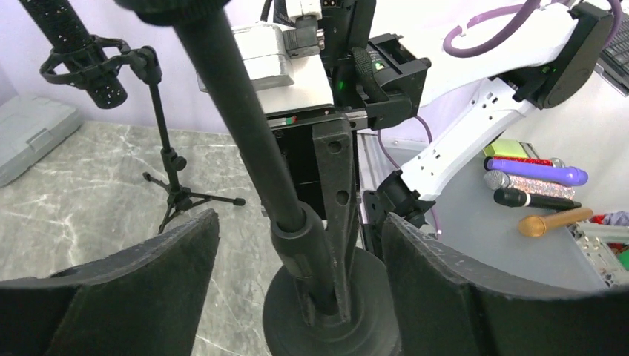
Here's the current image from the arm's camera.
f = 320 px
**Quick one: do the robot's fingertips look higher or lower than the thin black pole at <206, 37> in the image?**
lower

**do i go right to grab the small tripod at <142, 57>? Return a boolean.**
false

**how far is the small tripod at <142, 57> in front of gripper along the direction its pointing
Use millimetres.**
238 millimetres

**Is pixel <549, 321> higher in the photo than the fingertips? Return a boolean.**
false

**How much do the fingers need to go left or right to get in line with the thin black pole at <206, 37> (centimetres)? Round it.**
2 centimetres to the left

